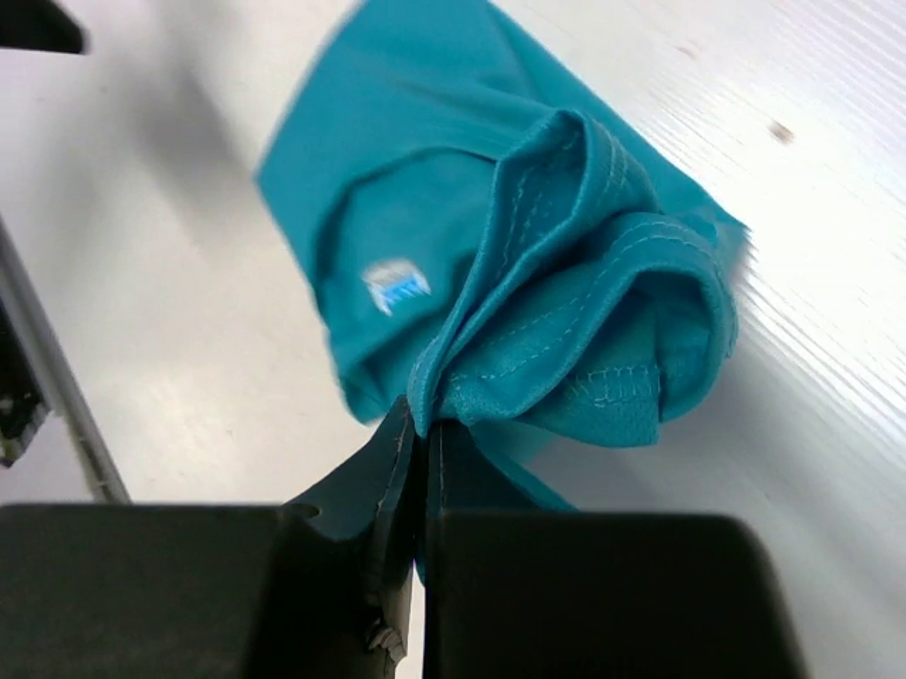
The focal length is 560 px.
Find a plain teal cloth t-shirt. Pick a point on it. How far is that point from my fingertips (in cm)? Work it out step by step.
Where the fingertips would meet: pixel (429, 409), depth ≈ 14.9 cm
Plain teal cloth t-shirt: pixel (511, 262), depth ≈ 11.4 cm
Forward = object depth − fingertip depth = 11.4 − 14.9 = -3.5 cm
Right of the fingertips ≈ 1.8 cm
Down from the fingertips ≈ -3.4 cm
Total distance = √(forward² + right² + down²) = √((-3.5)² + 1.8² + (-3.4)²) = 5.2 cm
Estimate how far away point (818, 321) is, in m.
0.217
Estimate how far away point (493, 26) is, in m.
0.266
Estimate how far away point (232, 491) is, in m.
0.391
